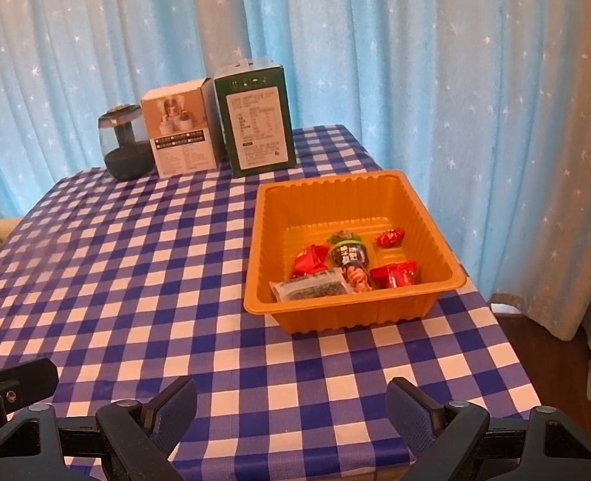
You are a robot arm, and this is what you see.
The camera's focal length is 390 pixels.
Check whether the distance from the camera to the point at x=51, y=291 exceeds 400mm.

Yes.

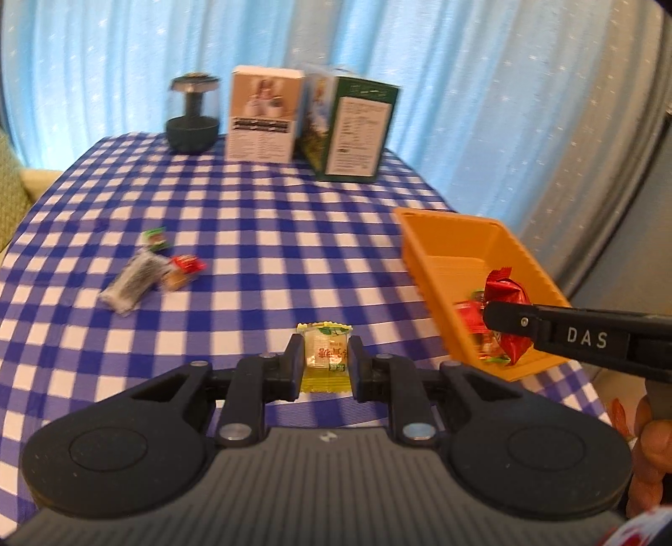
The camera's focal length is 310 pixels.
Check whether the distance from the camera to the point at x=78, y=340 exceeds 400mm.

No.

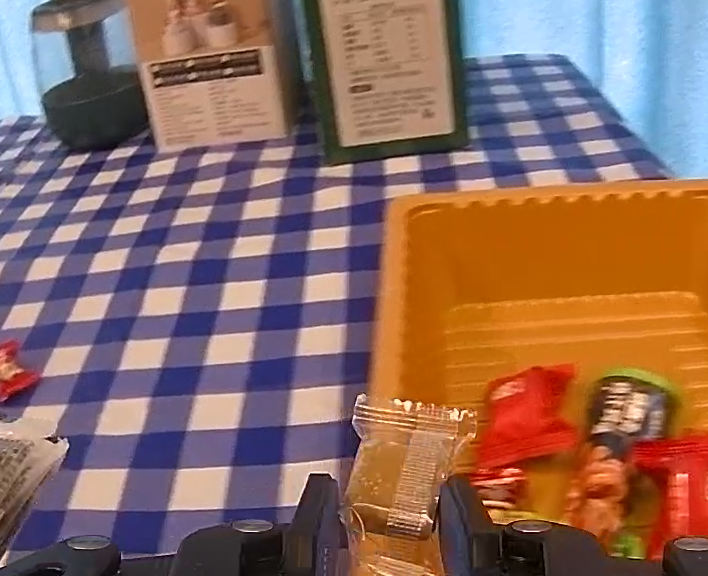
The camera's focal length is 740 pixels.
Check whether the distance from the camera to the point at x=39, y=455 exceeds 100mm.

Yes.

